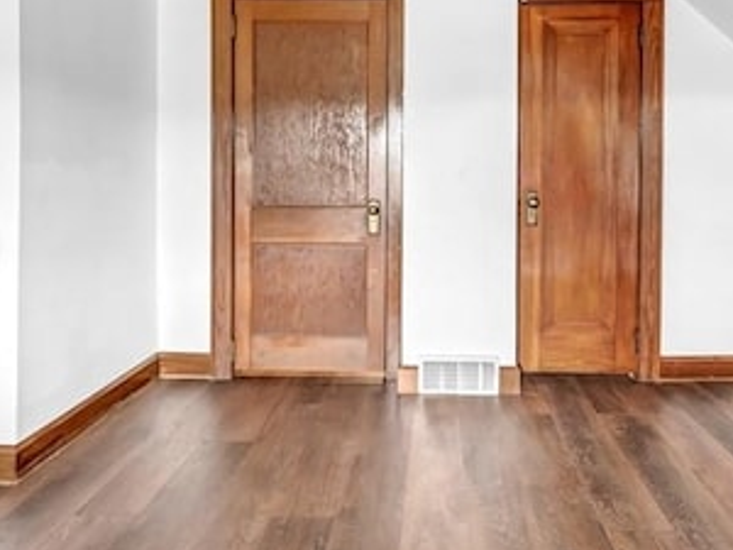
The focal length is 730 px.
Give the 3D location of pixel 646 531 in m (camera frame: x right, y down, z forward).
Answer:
(0.87, 0.78, 2.27)

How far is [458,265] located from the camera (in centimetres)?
364

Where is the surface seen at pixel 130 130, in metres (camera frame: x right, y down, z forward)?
(-1.15, -0.73, 3.67)

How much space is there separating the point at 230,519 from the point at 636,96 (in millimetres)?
2736

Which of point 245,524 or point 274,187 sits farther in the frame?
point 274,187

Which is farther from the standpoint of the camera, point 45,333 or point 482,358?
point 482,358

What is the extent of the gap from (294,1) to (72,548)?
270cm

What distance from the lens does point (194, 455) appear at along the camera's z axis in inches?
119

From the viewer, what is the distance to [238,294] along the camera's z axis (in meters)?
4.01

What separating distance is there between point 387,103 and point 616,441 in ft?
6.52

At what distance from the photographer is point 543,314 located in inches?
150

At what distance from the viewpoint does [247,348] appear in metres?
4.04

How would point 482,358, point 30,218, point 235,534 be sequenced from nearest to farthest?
point 235,534, point 30,218, point 482,358

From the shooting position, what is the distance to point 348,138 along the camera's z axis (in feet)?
12.6

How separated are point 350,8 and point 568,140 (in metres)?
1.34

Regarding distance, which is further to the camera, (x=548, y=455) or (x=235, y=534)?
(x=548, y=455)

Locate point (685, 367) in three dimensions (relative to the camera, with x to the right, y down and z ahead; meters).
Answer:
(1.67, 0.47, 3.73)

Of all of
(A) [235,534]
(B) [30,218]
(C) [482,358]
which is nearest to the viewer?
(A) [235,534]

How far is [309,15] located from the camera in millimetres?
3777

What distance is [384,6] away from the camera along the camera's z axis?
3.71 metres

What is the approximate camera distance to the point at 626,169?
3659 millimetres

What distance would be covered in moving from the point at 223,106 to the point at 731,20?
104 inches

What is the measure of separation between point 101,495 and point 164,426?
655 millimetres
